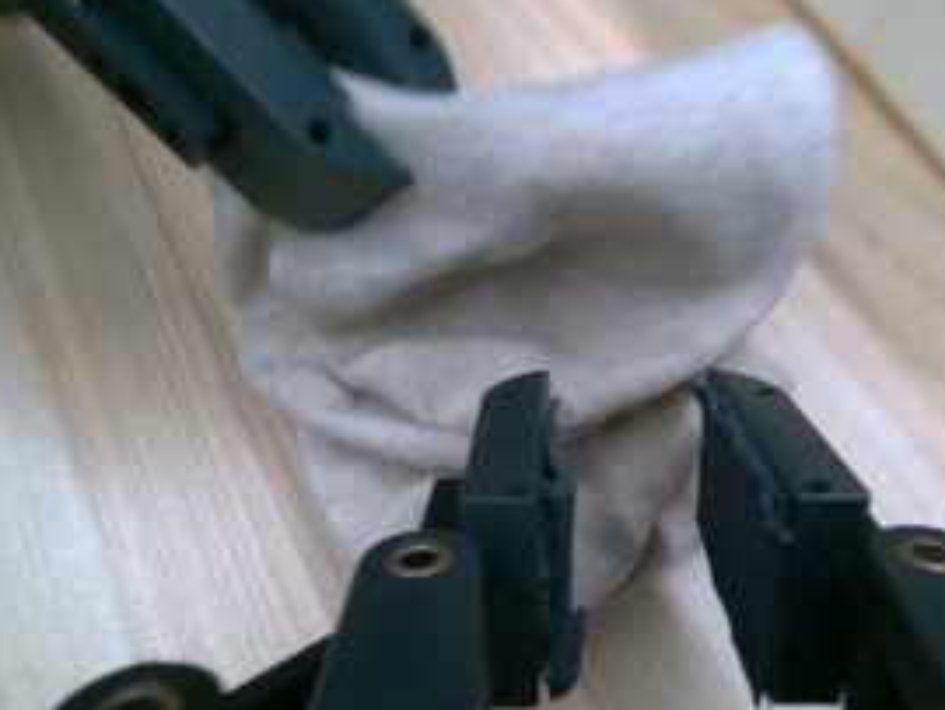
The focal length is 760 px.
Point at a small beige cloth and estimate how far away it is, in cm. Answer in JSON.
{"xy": [586, 246], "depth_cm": 10.2}
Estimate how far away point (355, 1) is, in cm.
9.2
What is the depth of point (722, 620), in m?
0.12
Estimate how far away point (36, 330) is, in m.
0.14
